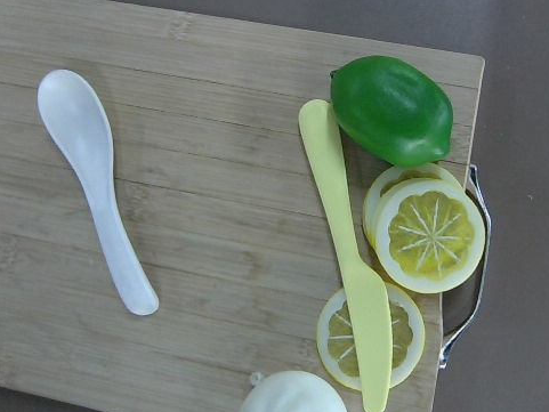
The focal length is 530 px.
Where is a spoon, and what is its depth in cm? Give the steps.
Pixel: (71, 108)
Endpoints: (53, 70), (157, 307)
Apparent span = sqrt((157 - 53)^2 + (307 - 70)^2) = 259 px
Real span ≈ 14.9 cm
Distance = focal length * real span / apparent span = 530 * 14.9 / 259 = 30.5 cm
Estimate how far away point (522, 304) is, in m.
0.301
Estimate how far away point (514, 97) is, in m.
0.319
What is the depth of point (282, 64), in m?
0.318
